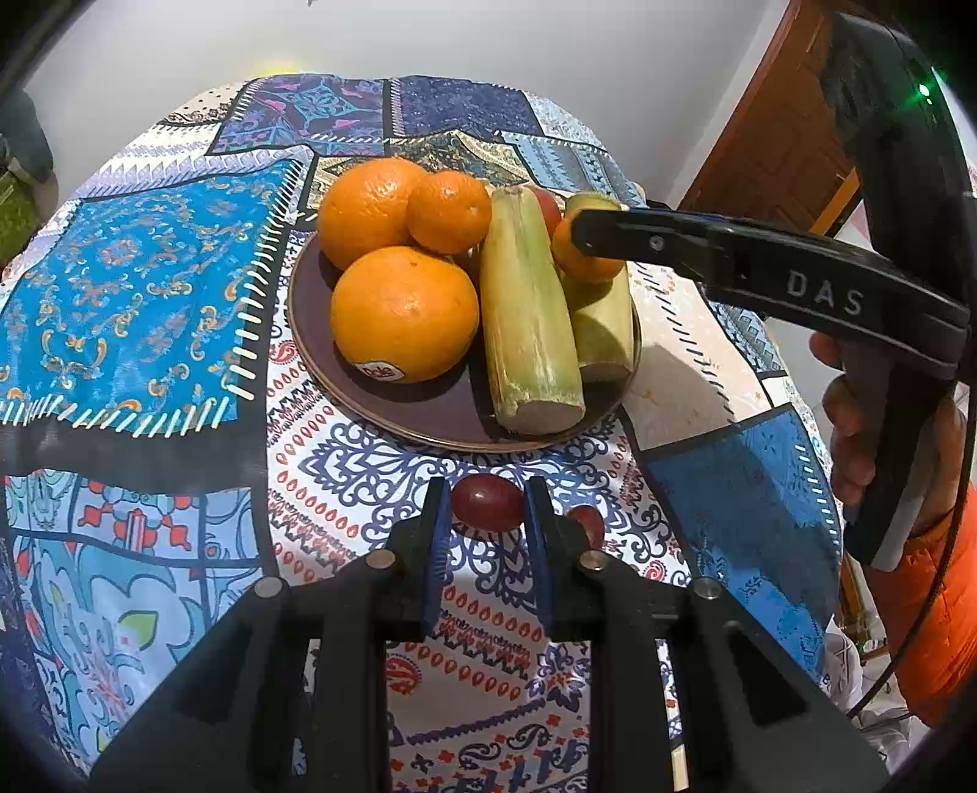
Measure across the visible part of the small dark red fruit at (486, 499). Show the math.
Real span ≈ 2.0 cm
Endpoints: (486, 473), (486, 531)
Span in the image = 531 - 473 = 58 px
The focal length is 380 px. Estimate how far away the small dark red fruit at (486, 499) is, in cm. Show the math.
Depth = focal length * real span / span in the image = 380 * 2.0 / 58 = 13.1 cm
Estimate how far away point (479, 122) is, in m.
0.386
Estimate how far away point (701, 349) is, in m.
0.247
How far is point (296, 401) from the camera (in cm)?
14.1
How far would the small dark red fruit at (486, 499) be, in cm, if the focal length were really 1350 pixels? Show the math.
Depth = focal length * real span / span in the image = 1350 * 2.0 / 58 = 46.6 cm
